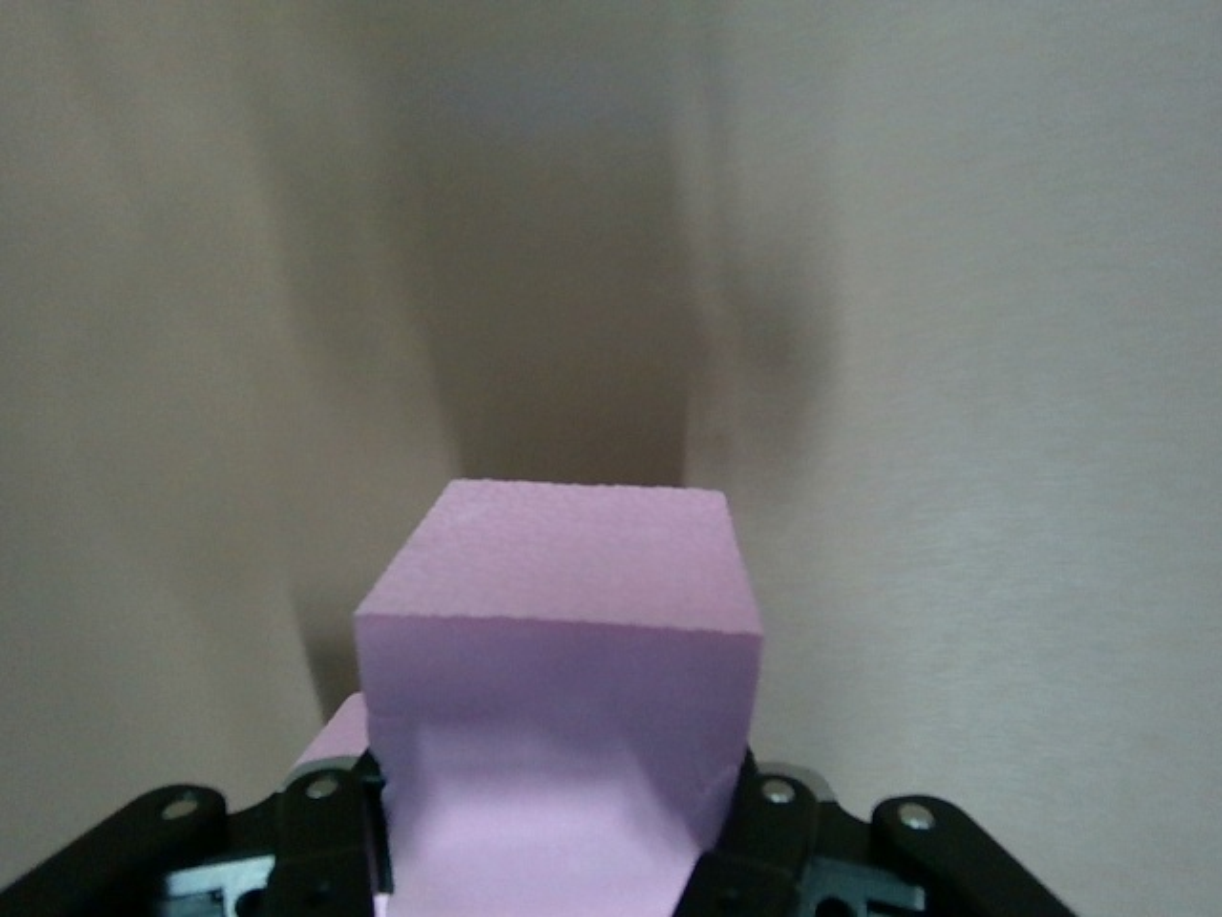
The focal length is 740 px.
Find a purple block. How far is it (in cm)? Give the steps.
Position in the image: (558, 639)
Endpoints: (365, 699), (753, 699)
Span in pixels = 753 − 365 = 388 px
Actual span ≈ 5.7 cm
Distance from the camera = focal length × actual span ÷ span in pixels = 740 × 5.7 ÷ 388 = 10.9 cm
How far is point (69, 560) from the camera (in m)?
0.27
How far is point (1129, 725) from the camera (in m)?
0.19
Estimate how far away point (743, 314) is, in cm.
18.5
